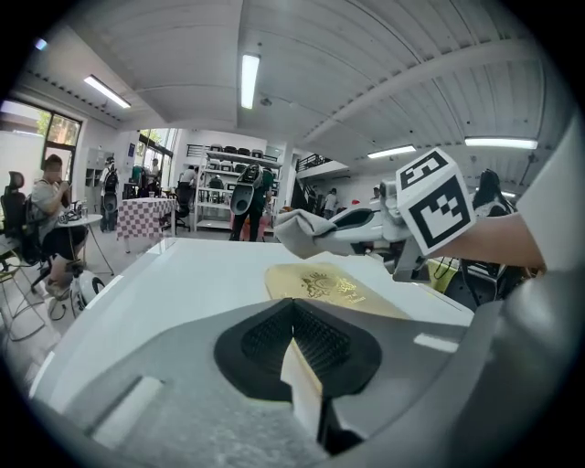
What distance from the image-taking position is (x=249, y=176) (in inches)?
71.78

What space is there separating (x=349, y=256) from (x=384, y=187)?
0.459 metres

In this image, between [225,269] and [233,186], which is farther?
[233,186]

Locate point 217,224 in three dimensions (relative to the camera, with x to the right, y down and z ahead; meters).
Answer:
(-2.021, -0.196, 3.429)

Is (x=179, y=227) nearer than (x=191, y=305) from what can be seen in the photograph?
No

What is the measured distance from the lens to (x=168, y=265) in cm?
26.0

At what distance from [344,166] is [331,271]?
5.729m

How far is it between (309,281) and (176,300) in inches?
9.27

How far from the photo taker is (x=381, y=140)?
279.4 cm

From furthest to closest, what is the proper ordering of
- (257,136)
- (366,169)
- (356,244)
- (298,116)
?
(366,169)
(257,136)
(298,116)
(356,244)

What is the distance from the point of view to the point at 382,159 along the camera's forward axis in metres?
3.775

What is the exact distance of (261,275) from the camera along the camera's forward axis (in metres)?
0.328

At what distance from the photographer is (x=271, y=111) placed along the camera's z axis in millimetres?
2557

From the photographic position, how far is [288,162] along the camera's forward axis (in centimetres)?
377.9

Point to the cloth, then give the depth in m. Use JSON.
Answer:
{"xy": [299, 235], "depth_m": 0.209}

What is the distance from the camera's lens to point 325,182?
20.581ft

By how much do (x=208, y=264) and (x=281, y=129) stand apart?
425.1 cm

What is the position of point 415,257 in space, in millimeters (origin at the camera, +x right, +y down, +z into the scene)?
(138, 29, 124)
